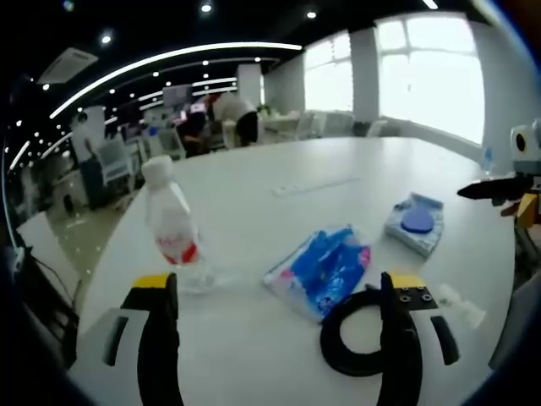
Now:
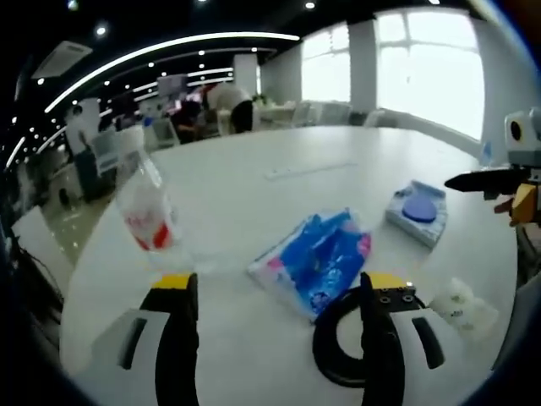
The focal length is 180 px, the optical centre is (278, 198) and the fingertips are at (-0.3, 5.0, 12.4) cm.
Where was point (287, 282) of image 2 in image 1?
[298, 289]
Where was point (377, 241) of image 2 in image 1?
[376, 253]
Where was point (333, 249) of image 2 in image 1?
[337, 261]
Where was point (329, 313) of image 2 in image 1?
[334, 314]
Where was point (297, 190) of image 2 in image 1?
[302, 207]
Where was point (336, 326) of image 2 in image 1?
[339, 326]
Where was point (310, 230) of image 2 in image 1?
[316, 244]
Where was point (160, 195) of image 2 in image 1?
[188, 219]
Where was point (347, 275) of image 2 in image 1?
[349, 282]
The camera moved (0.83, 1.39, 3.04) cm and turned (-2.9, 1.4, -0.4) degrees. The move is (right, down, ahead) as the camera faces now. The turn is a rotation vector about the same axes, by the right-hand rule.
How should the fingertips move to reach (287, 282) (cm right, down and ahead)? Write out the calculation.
Same point in image 1: (298, 289)
Lens distortion: small
Without the rotation = (298, 289) rotated by (2.9, -1.4, 0.4) degrees = (293, 278)
Disparity in x = 293 - 287 = 6 px, too small to triangulate
Estimated depth ≈ 14.9 cm
Right of the camera ≈ 0.8 cm
Down from the camera ≈ 7.5 cm
Offset = (right, down, depth) - fingertips = (0.8, 7.5, 14.9) - (-0.3, 5.0, 12.4) = (1.1, 2.5, 2.5) cm
Between the fingers? no
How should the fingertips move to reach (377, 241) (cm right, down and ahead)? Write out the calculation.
Same point in image 1: (376, 253)
Lens distortion: too large to triangulate
Estimated depth ≈ 22.7 cm
Right of the camera ≈ 14.3 cm
Down from the camera ≈ 6.2 cm
Offset = (right, down, depth) - fingertips = (14.3, 6.2, 22.7) - (-0.3, 5.0, 12.4) = (14.6, 1.2, 10.3) cm
Between the fingers? no
